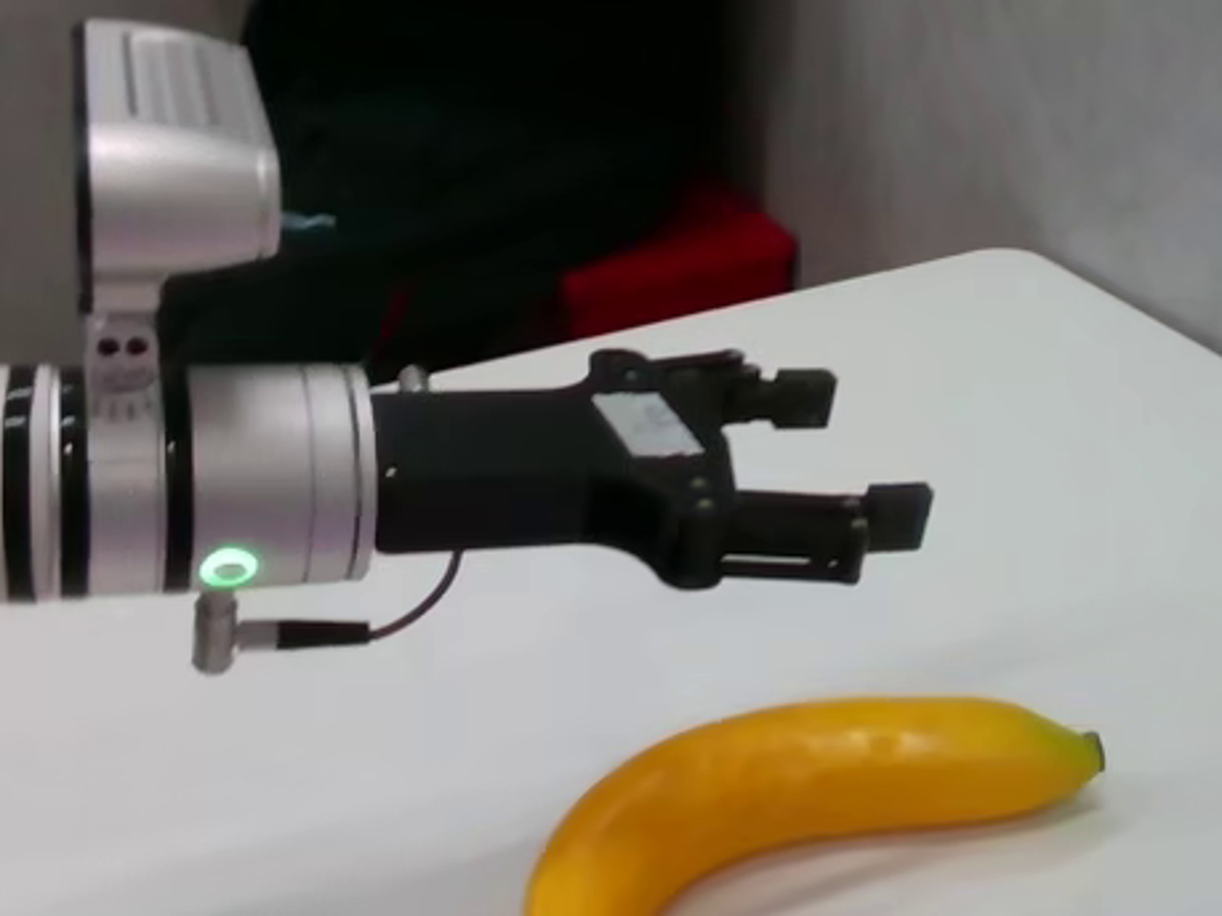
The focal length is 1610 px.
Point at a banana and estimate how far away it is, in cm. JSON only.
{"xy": [797, 805], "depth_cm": 51.1}
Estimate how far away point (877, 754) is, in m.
0.514
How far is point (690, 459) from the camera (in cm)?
40.8
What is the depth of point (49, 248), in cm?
132.8
